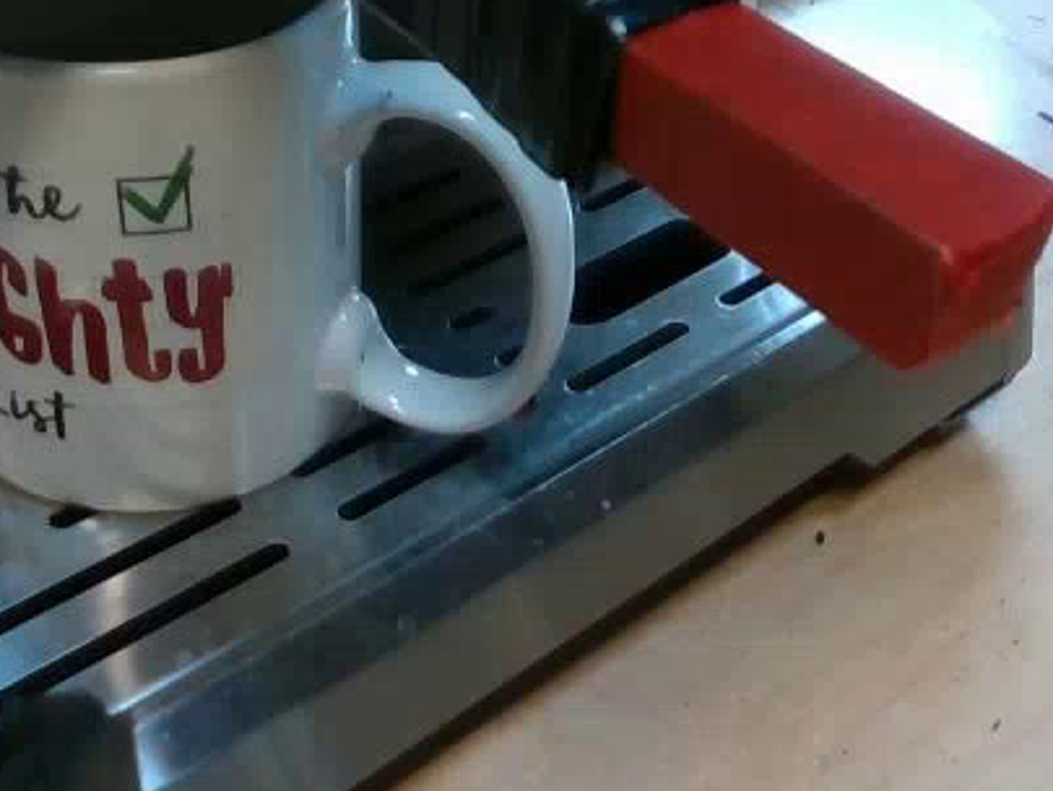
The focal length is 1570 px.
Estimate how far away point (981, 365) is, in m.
0.406
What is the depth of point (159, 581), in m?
0.285
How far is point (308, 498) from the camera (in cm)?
30.5
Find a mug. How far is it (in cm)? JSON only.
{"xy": [128, 105], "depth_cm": 23.7}
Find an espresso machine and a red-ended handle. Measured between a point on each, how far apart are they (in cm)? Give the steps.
Espresso machine: pixel (289, 633), depth ≈ 28.2 cm
Red-ended handle: pixel (885, 214), depth ≈ 15.1 cm
Difference across the image ≈ 10.1 cm
Depth difference = 28.2 − 15.1 = 13.1 cm
Distance = √(difference across the image² + depth difference²) = √(10.1² + 13.1²) = 16.5 cm
